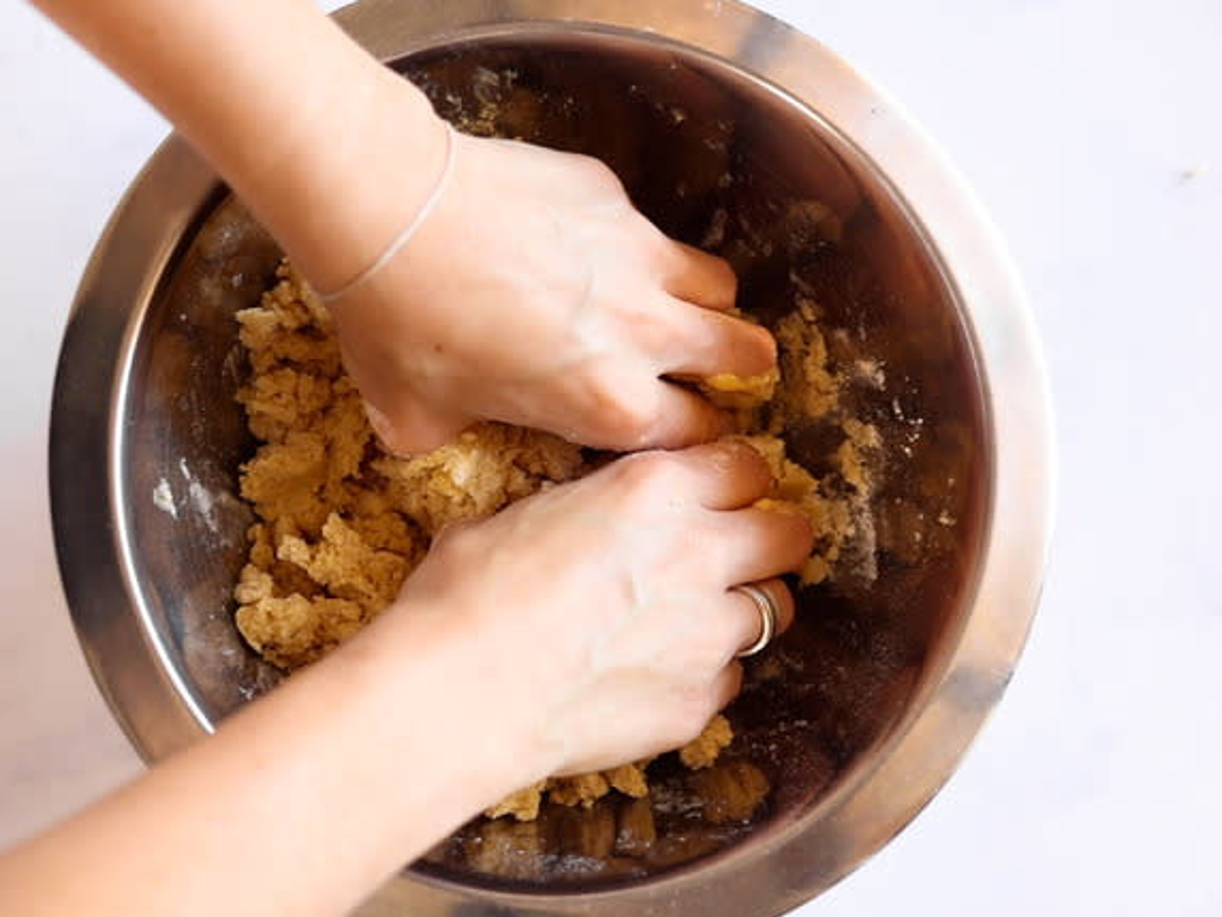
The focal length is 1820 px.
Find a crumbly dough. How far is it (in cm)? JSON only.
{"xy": [402, 501], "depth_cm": 54.9}
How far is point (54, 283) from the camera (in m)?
0.61
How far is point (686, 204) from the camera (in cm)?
57.1
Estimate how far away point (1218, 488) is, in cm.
61.1
